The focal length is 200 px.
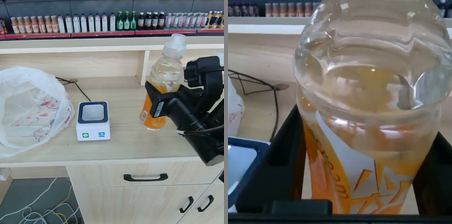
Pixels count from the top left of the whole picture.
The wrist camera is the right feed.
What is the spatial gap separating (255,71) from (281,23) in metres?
0.236

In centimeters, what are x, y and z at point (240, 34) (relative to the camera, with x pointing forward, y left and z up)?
(57.1, 27.9, 21.8)

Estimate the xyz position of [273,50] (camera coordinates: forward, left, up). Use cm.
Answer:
(57.0, 18.5, 17.3)

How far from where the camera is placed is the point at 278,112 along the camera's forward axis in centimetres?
46.7

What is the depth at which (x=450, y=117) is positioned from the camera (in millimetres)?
416

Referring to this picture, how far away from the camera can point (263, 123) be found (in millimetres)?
436

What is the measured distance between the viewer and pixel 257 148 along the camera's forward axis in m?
0.268

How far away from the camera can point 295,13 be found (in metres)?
1.745

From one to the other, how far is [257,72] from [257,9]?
1.448 meters

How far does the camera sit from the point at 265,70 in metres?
0.616

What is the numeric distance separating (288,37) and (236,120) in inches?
10.25

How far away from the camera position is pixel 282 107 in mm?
490

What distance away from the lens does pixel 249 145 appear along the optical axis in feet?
0.892

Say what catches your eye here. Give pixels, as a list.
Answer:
- bottle (373,93)

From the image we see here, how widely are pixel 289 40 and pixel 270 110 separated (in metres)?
0.198
